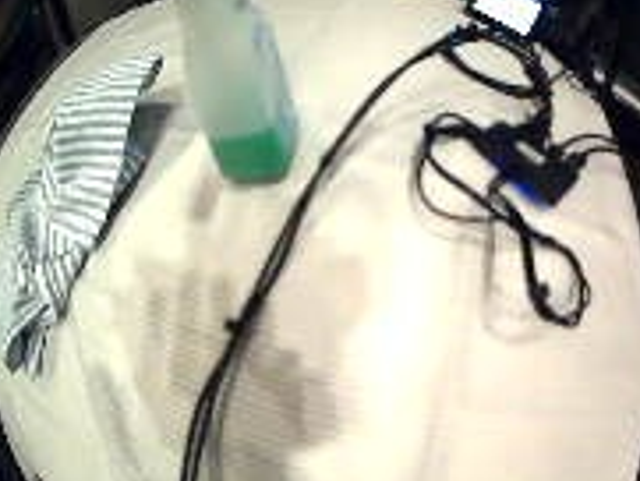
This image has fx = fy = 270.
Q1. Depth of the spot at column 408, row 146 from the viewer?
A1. 205 mm

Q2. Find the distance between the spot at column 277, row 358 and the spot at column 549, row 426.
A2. 189 mm

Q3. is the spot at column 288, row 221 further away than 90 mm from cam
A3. Yes

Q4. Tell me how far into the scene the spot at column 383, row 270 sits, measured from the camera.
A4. 168 mm

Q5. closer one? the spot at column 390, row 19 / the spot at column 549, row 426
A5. The spot at column 549, row 426

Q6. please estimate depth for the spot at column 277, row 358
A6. 155 mm

